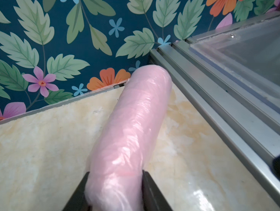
the tabletop located at (21, 158) depth (from camera): 13.8 cm.
point (9, 56) depth (from camera): 18.9 cm.
point (211, 147) depth (from camera): 14.7 cm.
point (245, 94) depth (from camera): 18.5 cm.
point (95, 201) depth (from camera): 6.6 cm.
